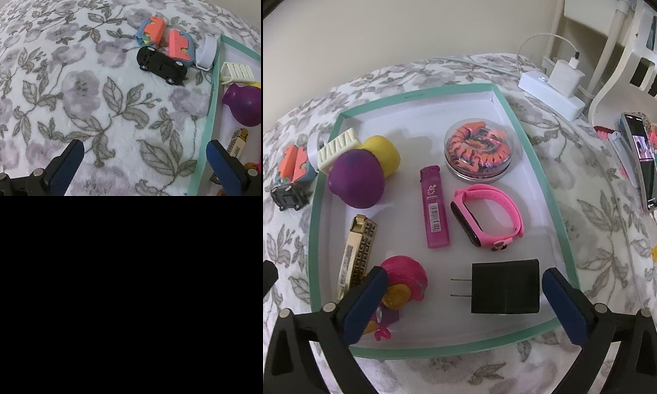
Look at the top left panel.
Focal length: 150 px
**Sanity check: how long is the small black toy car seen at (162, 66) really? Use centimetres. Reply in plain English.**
Measured along its longest side, the small black toy car seen at (162, 66) is about 7.7 cm.

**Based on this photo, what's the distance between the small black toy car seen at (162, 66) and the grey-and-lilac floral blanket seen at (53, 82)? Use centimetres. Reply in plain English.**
The small black toy car seen at (162, 66) and the grey-and-lilac floral blanket seen at (53, 82) are 16.6 cm apart.

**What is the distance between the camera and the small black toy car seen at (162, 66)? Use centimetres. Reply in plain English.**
The camera is separated from the small black toy car seen at (162, 66) by 20.1 cm.

